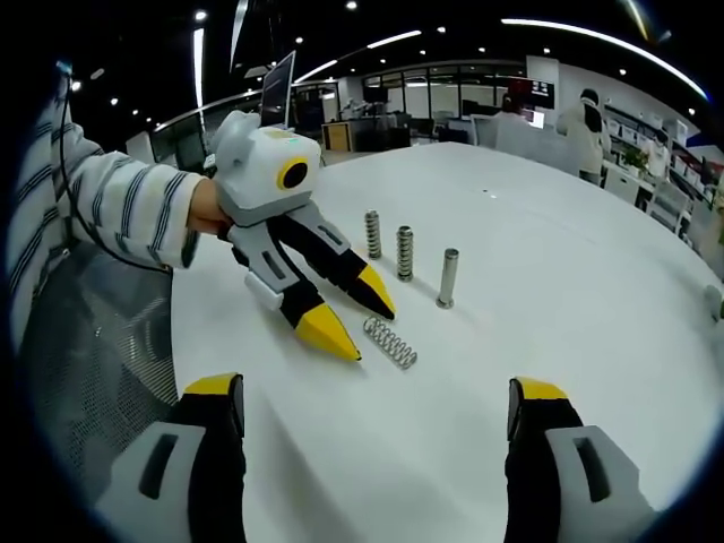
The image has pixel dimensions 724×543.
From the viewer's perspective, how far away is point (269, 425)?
0.14 meters

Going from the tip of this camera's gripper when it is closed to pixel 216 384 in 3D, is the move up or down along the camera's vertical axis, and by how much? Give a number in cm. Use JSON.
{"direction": "up", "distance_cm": 1.9}

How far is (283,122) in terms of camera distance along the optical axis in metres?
0.53

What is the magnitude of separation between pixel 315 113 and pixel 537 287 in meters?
6.13

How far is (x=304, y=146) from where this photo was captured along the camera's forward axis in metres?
0.15

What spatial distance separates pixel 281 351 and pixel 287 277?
74mm

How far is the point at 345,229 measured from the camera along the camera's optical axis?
0.35 metres

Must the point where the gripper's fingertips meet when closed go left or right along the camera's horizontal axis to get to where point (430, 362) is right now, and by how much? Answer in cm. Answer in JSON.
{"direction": "right", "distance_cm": 4.2}

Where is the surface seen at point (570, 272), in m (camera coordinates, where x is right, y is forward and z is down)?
(0.261, 0.235, -0.006)

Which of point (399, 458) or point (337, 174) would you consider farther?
point (337, 174)

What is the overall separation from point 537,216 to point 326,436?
45.8 cm

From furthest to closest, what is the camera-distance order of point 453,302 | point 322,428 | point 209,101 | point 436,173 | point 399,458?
1. point 209,101
2. point 436,173
3. point 453,302
4. point 322,428
5. point 399,458

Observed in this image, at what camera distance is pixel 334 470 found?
115mm

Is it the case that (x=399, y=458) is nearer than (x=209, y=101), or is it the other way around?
(x=399, y=458)

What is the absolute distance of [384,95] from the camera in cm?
388.7

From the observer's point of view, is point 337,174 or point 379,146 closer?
point 337,174

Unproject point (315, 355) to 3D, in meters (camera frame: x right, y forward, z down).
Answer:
(-0.047, 0.189, 0.066)

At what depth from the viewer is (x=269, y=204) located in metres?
0.16

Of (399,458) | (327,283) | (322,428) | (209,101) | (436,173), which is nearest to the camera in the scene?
(399,458)

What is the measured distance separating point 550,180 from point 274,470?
868mm

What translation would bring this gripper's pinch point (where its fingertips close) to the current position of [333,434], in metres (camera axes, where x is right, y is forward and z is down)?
(-0.030, 0.010, 0.046)

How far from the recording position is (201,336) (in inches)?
8.17

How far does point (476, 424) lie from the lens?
130mm

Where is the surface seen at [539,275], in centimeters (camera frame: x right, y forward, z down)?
(20.1, 23.8, -0.1)

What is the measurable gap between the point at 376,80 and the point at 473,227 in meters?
6.55

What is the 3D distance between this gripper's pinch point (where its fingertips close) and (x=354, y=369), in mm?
55

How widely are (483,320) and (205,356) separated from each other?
0.892 ft
